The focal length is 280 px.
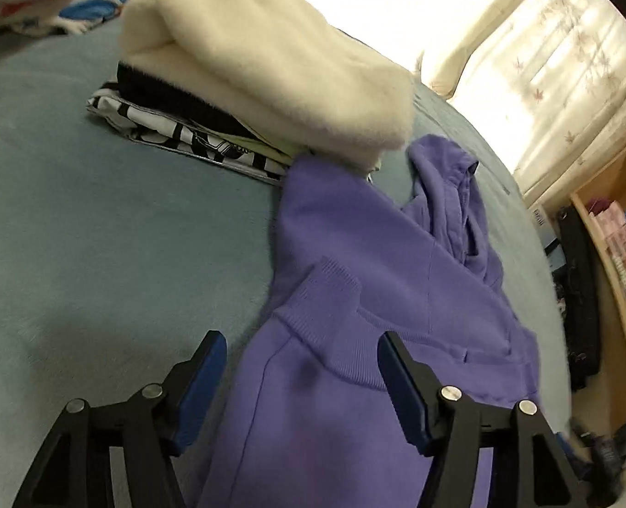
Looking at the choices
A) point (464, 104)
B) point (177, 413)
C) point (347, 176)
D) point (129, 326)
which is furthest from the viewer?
point (464, 104)

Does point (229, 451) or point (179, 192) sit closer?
point (229, 451)

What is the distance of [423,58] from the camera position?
0.867 metres

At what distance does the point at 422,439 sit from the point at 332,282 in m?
0.142

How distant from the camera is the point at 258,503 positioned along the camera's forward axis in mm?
106

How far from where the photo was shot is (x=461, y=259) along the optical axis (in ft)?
1.140

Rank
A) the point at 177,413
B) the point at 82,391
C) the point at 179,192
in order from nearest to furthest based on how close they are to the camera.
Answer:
the point at 177,413
the point at 82,391
the point at 179,192

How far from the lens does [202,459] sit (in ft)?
0.388

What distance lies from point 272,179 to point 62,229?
0.187 meters

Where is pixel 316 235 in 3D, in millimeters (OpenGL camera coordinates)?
(3, 15, -227)

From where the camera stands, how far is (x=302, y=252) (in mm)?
211

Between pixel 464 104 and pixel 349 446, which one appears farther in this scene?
pixel 464 104

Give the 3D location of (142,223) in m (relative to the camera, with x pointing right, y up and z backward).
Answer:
(-0.121, 0.023, -0.175)

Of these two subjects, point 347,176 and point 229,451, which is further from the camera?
point 347,176

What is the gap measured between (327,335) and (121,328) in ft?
0.427

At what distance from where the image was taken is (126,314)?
0.140 m

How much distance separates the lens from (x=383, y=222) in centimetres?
25.5

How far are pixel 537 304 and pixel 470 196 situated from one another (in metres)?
0.348

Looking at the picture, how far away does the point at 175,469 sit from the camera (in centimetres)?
10.7

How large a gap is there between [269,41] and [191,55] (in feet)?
0.217

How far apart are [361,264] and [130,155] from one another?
0.727 feet

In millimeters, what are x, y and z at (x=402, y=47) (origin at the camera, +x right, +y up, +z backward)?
(362, 816, -858)

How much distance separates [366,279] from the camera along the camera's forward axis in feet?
0.750
